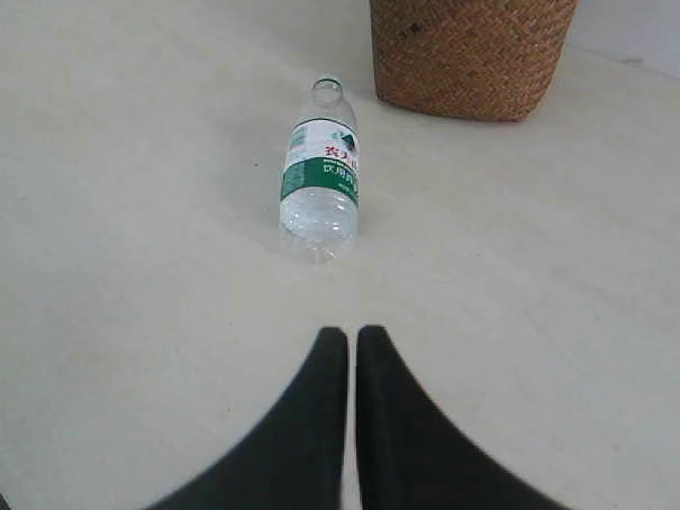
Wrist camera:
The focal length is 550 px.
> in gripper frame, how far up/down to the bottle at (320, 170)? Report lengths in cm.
It's 4.0 centimetres down in the gripper's frame.
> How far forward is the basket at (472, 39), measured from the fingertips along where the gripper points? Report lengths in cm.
Roughly 41.6 centimetres.
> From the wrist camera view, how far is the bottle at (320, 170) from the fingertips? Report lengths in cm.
The gap is 30.5 centimetres.
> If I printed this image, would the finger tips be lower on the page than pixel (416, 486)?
No.
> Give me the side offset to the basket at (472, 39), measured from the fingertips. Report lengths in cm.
Roughly 10.7 centimetres to the right.
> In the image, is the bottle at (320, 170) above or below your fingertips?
In the image, the bottle at (320, 170) is above the fingertips.
